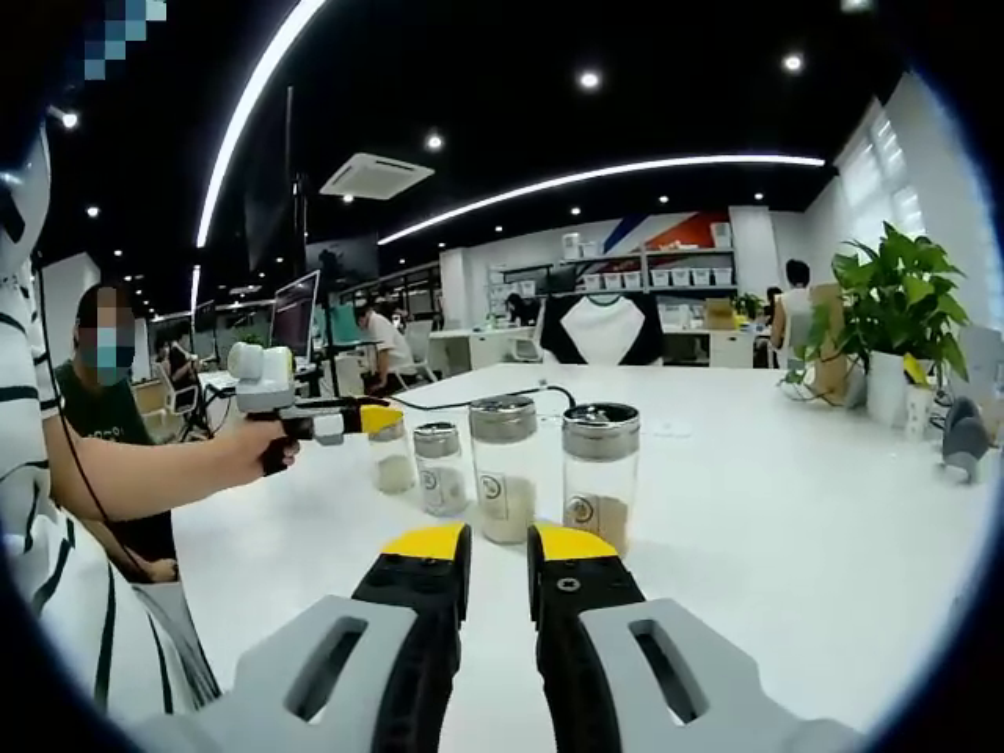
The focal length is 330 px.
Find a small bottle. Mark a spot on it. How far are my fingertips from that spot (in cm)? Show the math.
Where the fingertips would meet: at (525, 512), depth ≈ 12.8 cm
Small bottle: at (436, 440), depth ≈ 30.1 cm
Forward = object depth - fingertip depth = 30.1 - 12.8 = 17.3 cm
Right of the fingertips ≈ -6.8 cm
Down from the fingertips ≈ 0.3 cm
Total distance = sqrt(forward^2 + right^2 + down^2) = sqrt(17.3^2 + (-6.8)^2 + 0.3^2) = 18.6 cm
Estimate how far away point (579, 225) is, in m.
5.17
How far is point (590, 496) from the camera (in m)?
0.20
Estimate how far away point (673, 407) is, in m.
0.58
